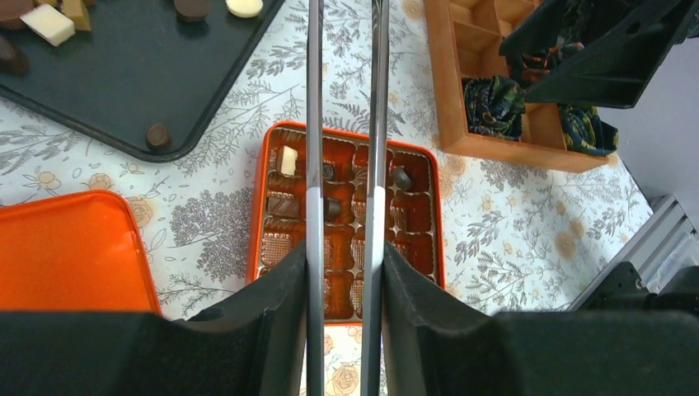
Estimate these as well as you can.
Question: How far to the side of the end effector does the tray at (414, 209) lie? Roughly is fine. Say it as you would aloud.
Answer: Right: seven centimetres.

Question: How far to the side of the end effector does the orange lid lie? Roughly is fine. Say it as you would aloud.
Answer: Left: twenty-three centimetres.

Question: Tell me the along-axis distance from the gripper's tips to the tray at (414, 209). Roughly is fine. Say it as you would aloud.
Answer: Sixteen centimetres.

Question: how much further does the gripper need to advance to be level with the orange lid
Roughly is fine. Say it as you would aloud.
Answer: Seven centimetres.

